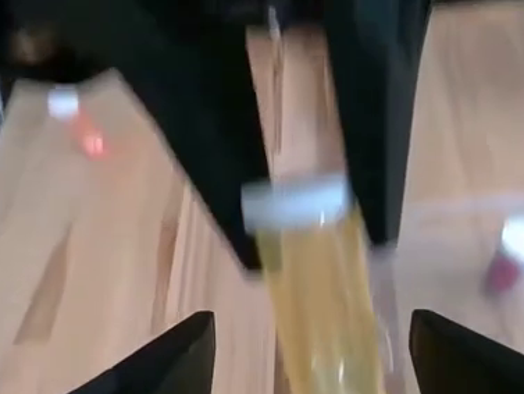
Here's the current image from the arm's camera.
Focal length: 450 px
(1) For a two-finger grasp, how wide is the white cap at x=299, y=203 in m? Just the number.
Solution: 0.010
(2) Estimate the actual length of the white cap at x=299, y=203. (Unit: m) Just the number.
Solution: 0.024
